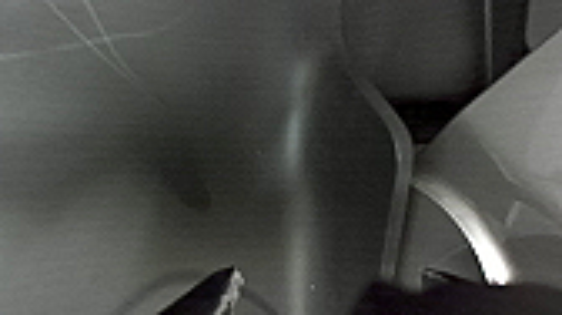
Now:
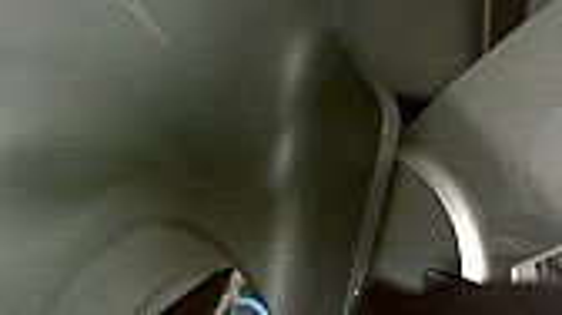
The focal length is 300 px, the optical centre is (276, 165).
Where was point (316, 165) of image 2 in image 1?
[327, 192]
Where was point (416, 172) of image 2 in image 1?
[430, 199]
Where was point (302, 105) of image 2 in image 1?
[309, 133]
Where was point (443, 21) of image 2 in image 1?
[443, 21]
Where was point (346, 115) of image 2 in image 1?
[354, 142]
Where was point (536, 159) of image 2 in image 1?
[556, 187]
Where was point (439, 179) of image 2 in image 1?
[455, 204]
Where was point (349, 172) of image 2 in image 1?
[362, 199]
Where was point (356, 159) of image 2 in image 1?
[368, 186]
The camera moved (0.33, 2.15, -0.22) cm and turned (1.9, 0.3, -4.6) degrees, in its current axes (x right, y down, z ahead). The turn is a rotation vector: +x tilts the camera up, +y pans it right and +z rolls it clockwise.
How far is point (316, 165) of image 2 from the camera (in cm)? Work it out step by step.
Same point in image 1: (327, 192)
Lens distortion: small
With the camera's turn undone = (327, 192) rotated by (-1.9, -0.3, 4.6) degrees = (323, 206)
Disparity in y = 206 − 165 = 41 px
Pixels from centre = 206 − 165 = 41 px
Depth = (focal length × move down − pixels from centre × move ahead) / disparity = (300 × 2.15 − 41 × (-0.22)) / 41 = (645 − (-9.02)) / 41 = 654.02 / 41 = 16.0 cm
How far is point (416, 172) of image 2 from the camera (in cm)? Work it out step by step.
Same point in image 1: (430, 199)
Lens distortion: small
With the camera's turn undone = (430, 199) rotated by (-1.9, -0.3, 4.6) degrees = (425, 221)
Disparity in y = 221 − 172 = 49 px
Pixels from centre = 221 − 165 = 56 px
Depth = (focal length × move down − pixels from centre × move ahead) / disparity = (300 × 2.15 − 56 × (-0.22)) / 49 = (645 − (-12.32)) / 49 = 657.32 / 49 = 13.4 cm
